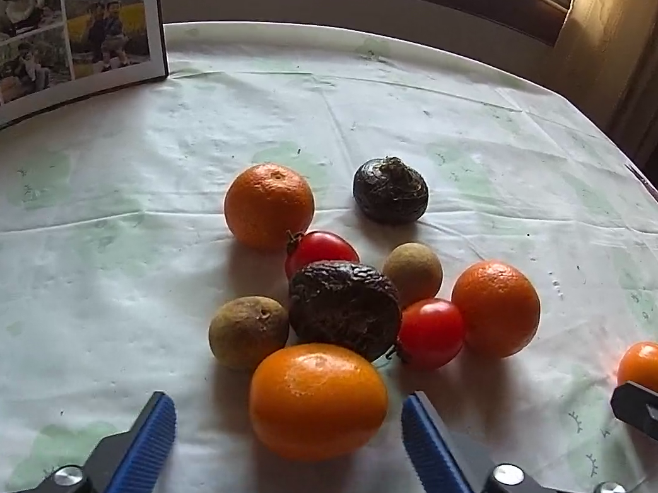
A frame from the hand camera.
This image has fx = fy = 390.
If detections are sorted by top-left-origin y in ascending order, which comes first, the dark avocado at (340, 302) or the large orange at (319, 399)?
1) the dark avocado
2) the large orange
1
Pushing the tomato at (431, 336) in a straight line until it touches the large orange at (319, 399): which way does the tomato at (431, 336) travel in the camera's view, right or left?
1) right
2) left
2
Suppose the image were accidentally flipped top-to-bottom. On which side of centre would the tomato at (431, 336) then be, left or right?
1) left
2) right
2
